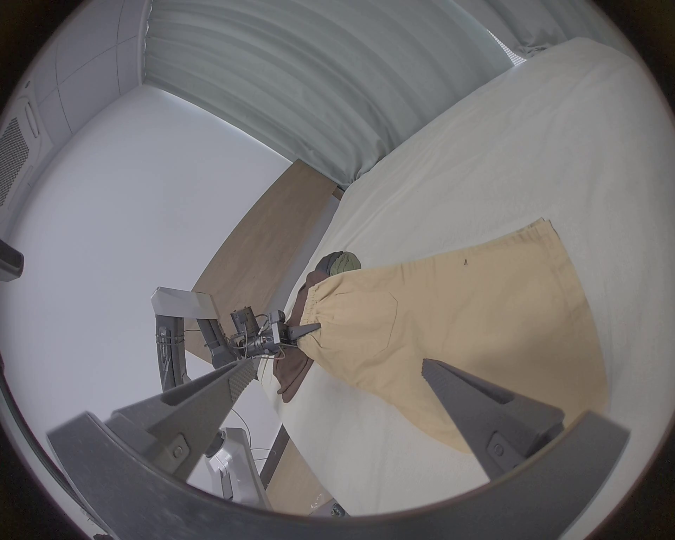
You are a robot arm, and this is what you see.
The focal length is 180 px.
Operator: How far back is pixel [201, 222] relative to pixel [446, 329], as seen by the camera?
[1] 71 cm
[2] 40 cm
Robot: 1
Operator: Depth estimate for pixel [219, 150], please.
[1] 270 cm
[2] 168 cm
[3] 105 cm
Robot: 3
Operator: Is pixel [390, 127] or is pixel [473, 139] the farther one from the camera?
[1] pixel [390, 127]
[2] pixel [473, 139]
Robot: 1
Operator: Depth of pixel [361, 136] from the viewer?
[1] 102 cm
[2] 186 cm
[3] 614 cm
[4] 338 cm
Robot: 1
Operator: I want to know how far pixel [390, 127] is from pixel [201, 222].
[1] 129 cm
[2] 80 cm
[3] 50 cm
[4] 206 cm
Robot: 1
Operator: Could you estimate how far pixel [492, 259] is from the camera?
[1] 20 cm
[2] 13 cm
Robot: 1
Operator: Pixel [446, 329] is how far from pixel [219, 150]?
[1] 163 cm
[2] 290 cm
Robot: 1
